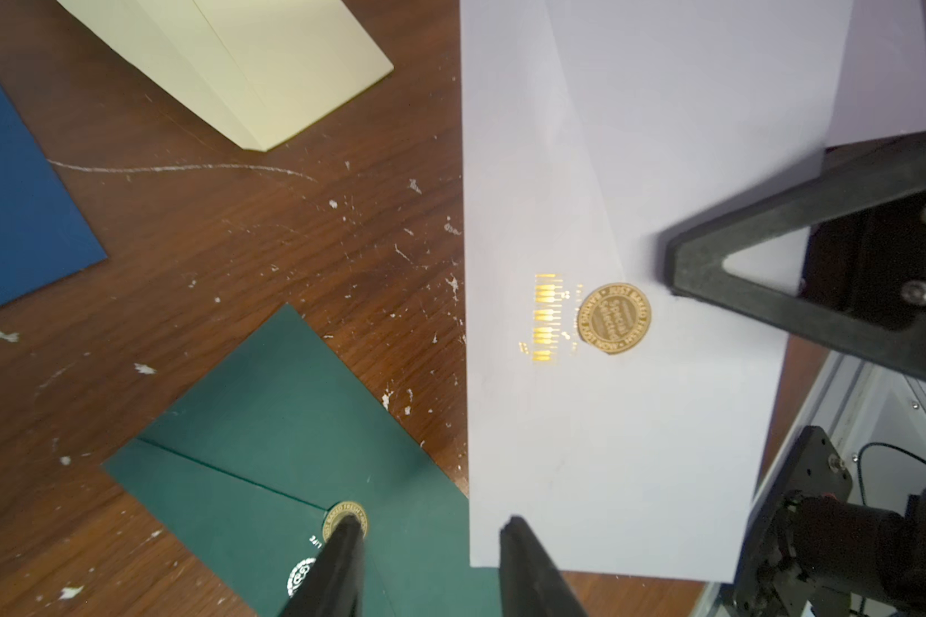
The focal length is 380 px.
The alignment correction needed for the white envelope at pixel (649,66) in the end effector's frame is 6.1 centimetres to the right and 9.8 centimetres up.
From the hand's current position, the green envelope at pixel (277,441) is to the left.
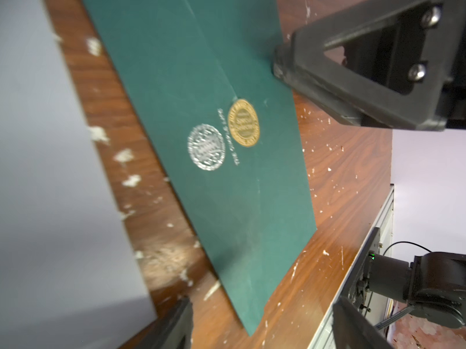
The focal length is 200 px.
The alignment correction needed for the round gold seal in the end effector's frame is 1.1 centimetres to the left and 7.2 centimetres up.
From the hand's current position, the green envelope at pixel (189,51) is to the left.
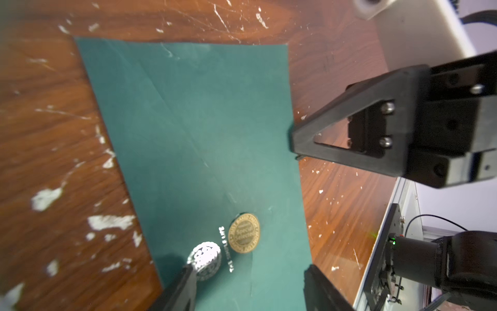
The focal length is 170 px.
The alignment correction needed for the green envelope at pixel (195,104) in the end effector's frame is 3.1 centimetres to the left and 7.4 centimetres up.
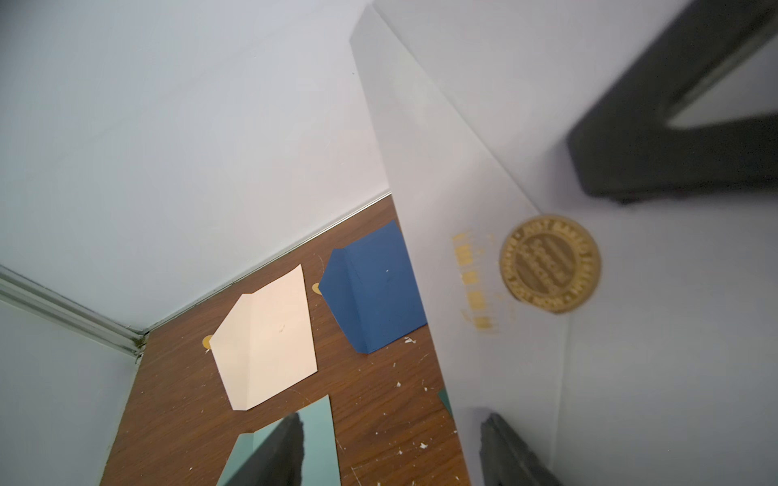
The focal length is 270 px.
The alignment correction needed for the gold seal at pixel (549,257) in the end effector's frame is 3.9 centimetres to the right and 6.0 centimetres up.
